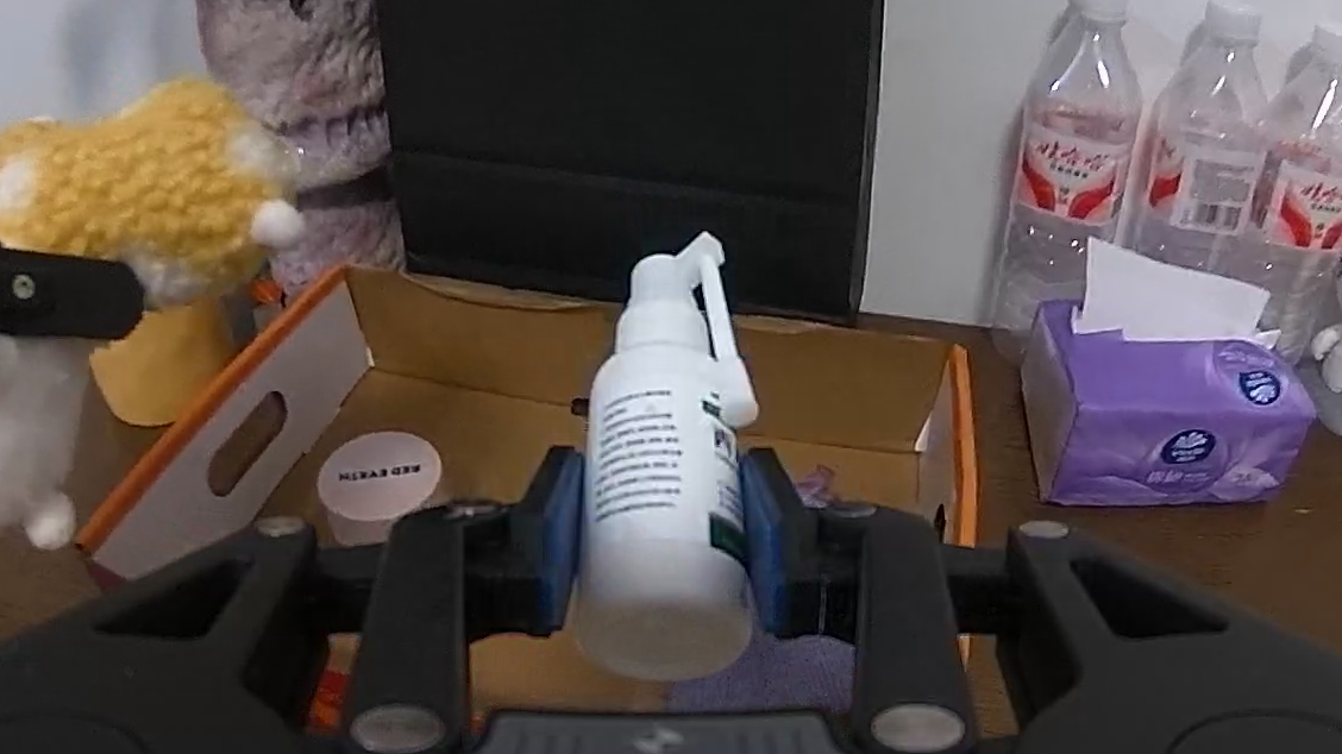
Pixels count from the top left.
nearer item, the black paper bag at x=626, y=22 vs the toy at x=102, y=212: toy
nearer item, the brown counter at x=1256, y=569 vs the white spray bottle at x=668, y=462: white spray bottle
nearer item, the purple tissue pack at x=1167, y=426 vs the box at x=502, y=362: purple tissue pack
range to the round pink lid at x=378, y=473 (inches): 14.0
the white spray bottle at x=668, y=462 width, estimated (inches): 0.9
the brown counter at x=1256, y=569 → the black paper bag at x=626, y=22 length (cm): 40.2
